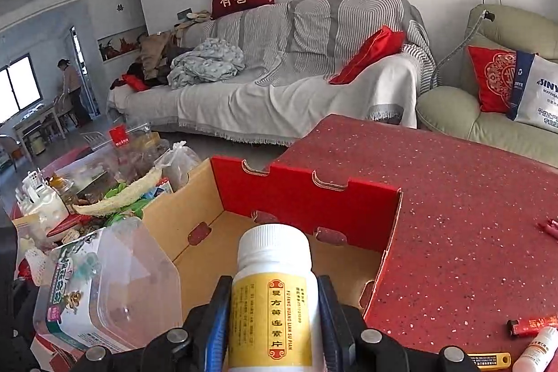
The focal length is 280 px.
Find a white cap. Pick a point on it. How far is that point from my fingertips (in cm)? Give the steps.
Where the fingertips would meet: at (277, 288), depth: about 12.9 cm
White cap: at (278, 242), depth: about 10.9 cm
Ahead = object depth - fingertip depth = 10.9 - 12.9 = -2.0 cm
Right of the fingertips: about 0.0 cm
Down from the fingertips: about -2.5 cm
Total distance = sqrt(ahead^2 + right^2 + down^2) = sqrt((-2.0)^2 + 0.0^2 + (-2.5)^2) = 3.2 cm
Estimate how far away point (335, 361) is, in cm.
7.1
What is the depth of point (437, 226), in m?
0.320
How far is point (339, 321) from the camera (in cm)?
8.4
